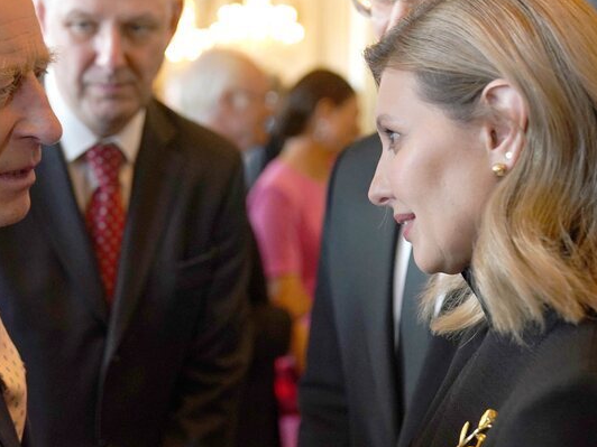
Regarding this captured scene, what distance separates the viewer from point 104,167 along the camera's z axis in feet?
7.42

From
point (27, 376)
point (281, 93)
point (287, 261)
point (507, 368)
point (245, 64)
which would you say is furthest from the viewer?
point (281, 93)

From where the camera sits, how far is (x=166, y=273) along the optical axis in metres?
2.22

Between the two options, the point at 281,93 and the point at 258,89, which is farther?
the point at 281,93

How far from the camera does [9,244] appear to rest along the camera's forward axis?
83.3 inches

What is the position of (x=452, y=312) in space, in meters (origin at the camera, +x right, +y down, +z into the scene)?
(0.23, 0.13, 1.60)

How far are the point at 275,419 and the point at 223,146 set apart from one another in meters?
1.17

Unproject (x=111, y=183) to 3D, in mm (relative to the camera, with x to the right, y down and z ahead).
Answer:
(-390, -84, 2263)

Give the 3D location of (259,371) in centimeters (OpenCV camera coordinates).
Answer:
(-11, 44, 321)

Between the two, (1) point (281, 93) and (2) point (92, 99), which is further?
(1) point (281, 93)

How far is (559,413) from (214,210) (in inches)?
51.5

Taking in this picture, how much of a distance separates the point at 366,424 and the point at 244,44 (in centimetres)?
1036

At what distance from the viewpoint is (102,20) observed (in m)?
2.25

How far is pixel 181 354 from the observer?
89.7 inches

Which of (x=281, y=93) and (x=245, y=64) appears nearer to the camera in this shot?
(x=245, y=64)

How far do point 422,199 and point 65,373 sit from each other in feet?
3.25

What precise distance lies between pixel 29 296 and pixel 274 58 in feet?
41.0

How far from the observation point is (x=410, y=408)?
67.8 inches

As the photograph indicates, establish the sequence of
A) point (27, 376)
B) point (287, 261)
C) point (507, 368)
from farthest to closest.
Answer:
point (287, 261) → point (27, 376) → point (507, 368)

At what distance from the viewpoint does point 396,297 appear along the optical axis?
2.04 meters

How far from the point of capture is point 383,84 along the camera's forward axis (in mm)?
1463

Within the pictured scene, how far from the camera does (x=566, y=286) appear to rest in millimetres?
1227

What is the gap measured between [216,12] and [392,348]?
1338 centimetres
